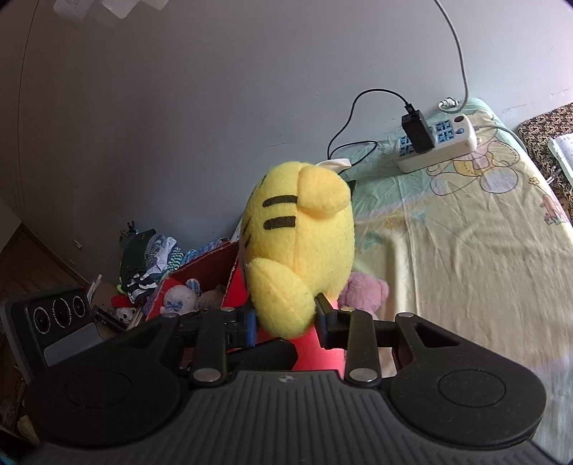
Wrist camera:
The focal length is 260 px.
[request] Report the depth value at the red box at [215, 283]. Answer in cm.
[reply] 56.5 cm
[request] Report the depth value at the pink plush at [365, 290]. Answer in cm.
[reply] 31.0 cm
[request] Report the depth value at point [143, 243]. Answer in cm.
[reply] 91.8 cm
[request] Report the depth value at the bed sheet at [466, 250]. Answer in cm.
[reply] 28.8 cm
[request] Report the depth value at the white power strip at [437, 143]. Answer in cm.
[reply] 40.3 cm
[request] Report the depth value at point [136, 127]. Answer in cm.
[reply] 73.2 cm
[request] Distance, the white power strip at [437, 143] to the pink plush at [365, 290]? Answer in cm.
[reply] 30.0 cm
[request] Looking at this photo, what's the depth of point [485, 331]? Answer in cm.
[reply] 21.2 cm
